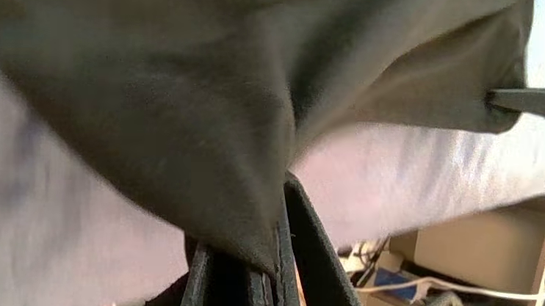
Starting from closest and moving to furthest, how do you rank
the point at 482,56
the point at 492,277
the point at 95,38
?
the point at 95,38
the point at 482,56
the point at 492,277

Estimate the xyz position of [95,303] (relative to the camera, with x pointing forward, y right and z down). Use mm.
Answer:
(259, -102, 86)

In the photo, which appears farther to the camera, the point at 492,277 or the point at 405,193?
the point at 492,277

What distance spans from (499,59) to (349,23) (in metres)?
0.221

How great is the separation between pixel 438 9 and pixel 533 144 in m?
0.476

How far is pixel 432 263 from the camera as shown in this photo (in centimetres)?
147.1

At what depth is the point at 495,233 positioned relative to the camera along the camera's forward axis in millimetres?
1334

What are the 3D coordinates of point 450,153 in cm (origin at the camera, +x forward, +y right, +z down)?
(50.0, 17.3, 0.2)

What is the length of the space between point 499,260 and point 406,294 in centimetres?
29.5

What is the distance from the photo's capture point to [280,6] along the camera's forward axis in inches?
9.16

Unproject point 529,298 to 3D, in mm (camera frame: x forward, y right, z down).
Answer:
(1271, 647, 372)

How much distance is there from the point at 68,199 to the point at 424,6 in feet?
0.682

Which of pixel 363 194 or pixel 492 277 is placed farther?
pixel 492 277

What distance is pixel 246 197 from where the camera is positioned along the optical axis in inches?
4.35

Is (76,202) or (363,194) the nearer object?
(76,202)

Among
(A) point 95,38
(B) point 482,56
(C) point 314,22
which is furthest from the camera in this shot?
(B) point 482,56

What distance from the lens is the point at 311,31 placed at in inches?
9.01

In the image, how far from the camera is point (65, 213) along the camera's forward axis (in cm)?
21.2

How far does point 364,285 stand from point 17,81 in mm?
1457

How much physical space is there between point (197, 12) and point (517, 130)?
20.68 inches

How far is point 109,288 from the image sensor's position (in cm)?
25.7

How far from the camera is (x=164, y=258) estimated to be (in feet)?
0.907

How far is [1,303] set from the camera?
20.4cm
